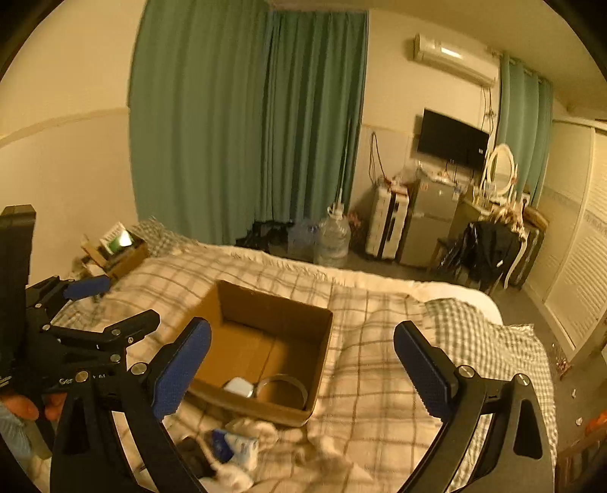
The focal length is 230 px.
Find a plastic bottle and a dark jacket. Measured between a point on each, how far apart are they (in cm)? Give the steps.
Plastic bottle: pixel (334, 231), depth ≈ 173.9 cm
Dark jacket: pixel (488, 248), depth ≈ 102.5 cm
Difference in the image plane ≈ 83.2 cm
Depth difference = 173.9 - 102.5 = 71.4 cm
Distance = √(difference in the image plane² + depth difference²) = √(83.2² + 71.4²) = 109.6 cm
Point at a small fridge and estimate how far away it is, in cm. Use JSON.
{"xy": [433, 201], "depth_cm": 168.3}
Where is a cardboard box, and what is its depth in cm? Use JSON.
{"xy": [264, 336], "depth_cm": 43.9}
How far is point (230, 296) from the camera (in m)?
0.41
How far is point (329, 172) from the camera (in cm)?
221.7
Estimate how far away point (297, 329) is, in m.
0.42
